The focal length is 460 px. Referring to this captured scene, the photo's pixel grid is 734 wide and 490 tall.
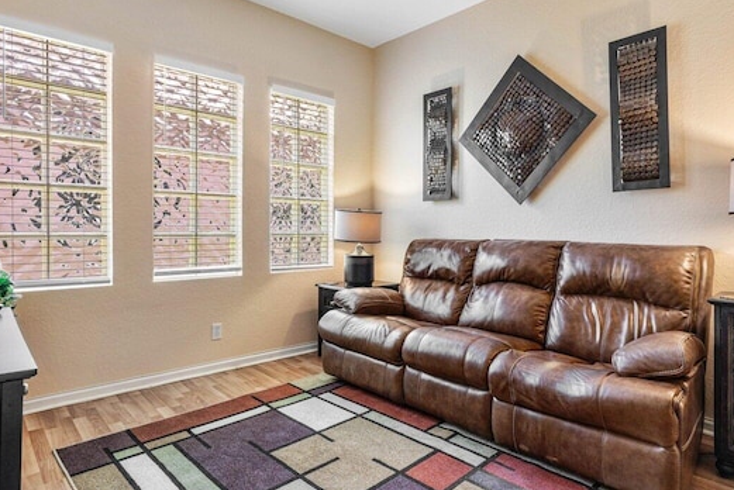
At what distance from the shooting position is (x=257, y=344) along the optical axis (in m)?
3.90

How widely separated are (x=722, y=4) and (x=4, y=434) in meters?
3.67

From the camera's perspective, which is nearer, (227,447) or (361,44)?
(227,447)

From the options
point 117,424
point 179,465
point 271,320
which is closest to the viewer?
point 179,465

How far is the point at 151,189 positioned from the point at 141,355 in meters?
1.17

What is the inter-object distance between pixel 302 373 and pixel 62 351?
1577 millimetres

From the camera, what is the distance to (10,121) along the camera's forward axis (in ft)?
9.19

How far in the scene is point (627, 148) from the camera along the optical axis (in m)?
2.81

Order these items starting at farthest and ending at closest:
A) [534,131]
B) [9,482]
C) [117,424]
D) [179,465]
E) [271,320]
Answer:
[271,320], [534,131], [117,424], [179,465], [9,482]

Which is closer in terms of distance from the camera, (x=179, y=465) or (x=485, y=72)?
(x=179, y=465)

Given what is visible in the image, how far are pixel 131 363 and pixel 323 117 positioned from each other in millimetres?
2585

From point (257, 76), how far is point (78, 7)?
4.13 feet

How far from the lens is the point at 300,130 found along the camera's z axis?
13.6 ft

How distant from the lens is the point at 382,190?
4589 millimetres

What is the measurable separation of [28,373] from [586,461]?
2112mm

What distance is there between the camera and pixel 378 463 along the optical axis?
227cm

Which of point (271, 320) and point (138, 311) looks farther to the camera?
point (271, 320)

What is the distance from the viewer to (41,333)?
2.92m

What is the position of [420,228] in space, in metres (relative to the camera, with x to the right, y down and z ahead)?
(0.50, -0.15, 4.21)

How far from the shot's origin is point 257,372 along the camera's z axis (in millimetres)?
3665

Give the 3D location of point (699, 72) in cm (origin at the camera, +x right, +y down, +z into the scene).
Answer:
(195, -101, 255)

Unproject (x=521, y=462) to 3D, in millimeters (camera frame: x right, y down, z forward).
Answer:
(770, 1074, 2267)

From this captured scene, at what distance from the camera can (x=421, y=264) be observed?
3.68 meters
